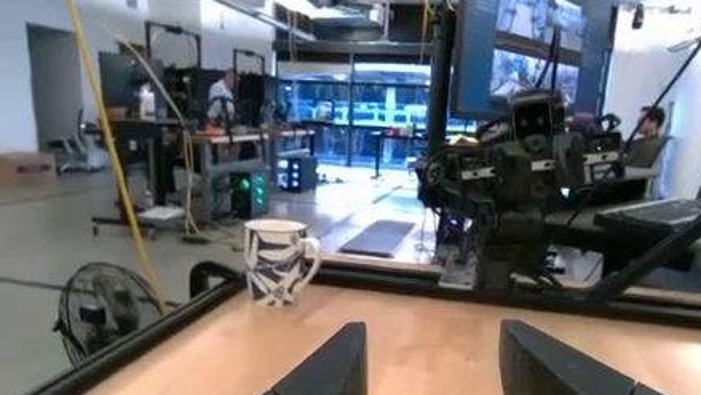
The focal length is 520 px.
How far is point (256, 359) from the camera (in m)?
0.538
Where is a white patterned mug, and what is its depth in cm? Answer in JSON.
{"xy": [280, 250], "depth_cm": 66.1}
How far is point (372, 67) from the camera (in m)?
5.282
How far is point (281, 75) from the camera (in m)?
5.447
